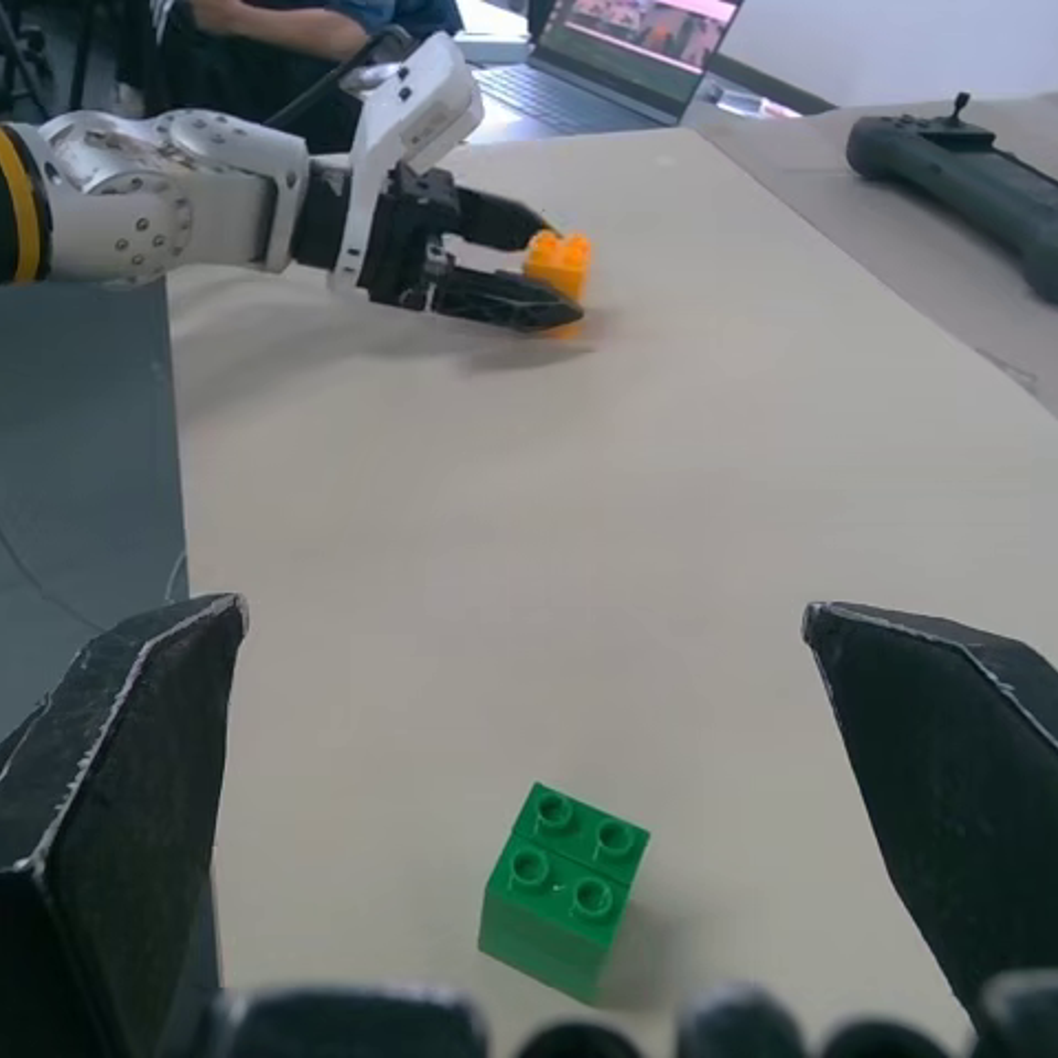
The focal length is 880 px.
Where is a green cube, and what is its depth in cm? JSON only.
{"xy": [563, 876], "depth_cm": 20.6}
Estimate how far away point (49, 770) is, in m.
0.063
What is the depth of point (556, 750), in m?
0.264
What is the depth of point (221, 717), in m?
0.093
